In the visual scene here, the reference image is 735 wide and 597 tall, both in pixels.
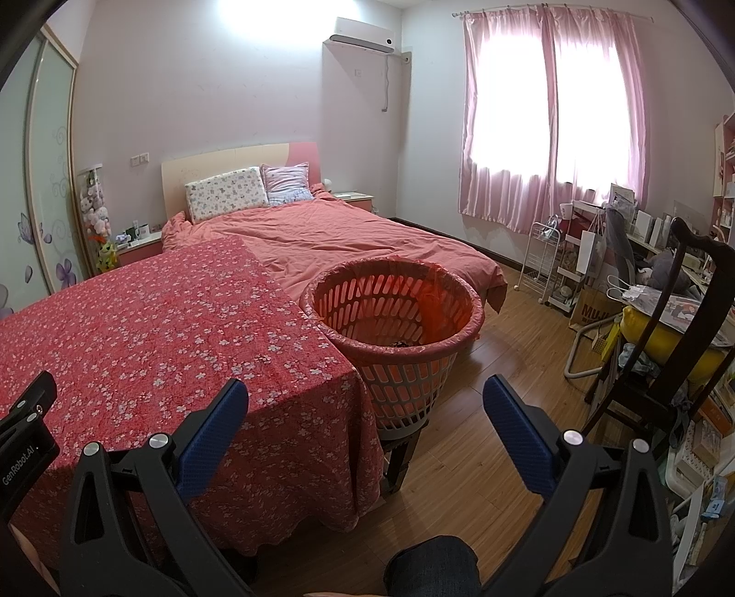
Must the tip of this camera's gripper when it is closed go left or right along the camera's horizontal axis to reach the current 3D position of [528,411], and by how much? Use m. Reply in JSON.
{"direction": "right", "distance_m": 0.051}

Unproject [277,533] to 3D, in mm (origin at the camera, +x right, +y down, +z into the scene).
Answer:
(-150, 387, 331)

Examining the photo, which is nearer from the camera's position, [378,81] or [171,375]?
[171,375]

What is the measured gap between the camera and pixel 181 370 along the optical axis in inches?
9.60

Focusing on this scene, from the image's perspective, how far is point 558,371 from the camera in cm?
119.7

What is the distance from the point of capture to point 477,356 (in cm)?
132.7

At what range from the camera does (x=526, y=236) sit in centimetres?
213.4

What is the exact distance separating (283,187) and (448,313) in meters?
2.143

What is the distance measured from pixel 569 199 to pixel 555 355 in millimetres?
1231

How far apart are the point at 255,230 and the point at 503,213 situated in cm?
197.9

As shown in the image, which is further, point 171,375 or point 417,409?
point 417,409

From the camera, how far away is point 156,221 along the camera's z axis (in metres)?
1.813

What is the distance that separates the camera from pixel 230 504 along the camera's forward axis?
0.230 m

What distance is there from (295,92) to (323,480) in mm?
2829

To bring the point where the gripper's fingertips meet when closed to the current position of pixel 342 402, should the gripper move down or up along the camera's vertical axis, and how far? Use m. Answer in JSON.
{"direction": "down", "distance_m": 0.067}

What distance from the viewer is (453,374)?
1.222 meters

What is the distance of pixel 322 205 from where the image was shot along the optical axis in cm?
208.8

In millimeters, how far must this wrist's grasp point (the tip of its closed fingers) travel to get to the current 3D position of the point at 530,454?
80

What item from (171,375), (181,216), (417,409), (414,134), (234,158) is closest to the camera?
(171,375)

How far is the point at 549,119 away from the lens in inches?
58.95

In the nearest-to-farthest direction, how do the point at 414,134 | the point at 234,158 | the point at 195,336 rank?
the point at 195,336, the point at 234,158, the point at 414,134

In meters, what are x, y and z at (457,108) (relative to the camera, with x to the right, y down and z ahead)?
(0.877, -1.881, 2.221)

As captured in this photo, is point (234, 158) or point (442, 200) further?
point (442, 200)

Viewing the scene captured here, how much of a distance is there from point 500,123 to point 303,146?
1.788 metres

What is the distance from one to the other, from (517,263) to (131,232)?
3.281 m

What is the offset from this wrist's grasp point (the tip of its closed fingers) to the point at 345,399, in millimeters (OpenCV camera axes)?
(-24, 65, 144)

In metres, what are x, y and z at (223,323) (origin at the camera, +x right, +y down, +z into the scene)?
(-0.181, 0.029, 0.323)
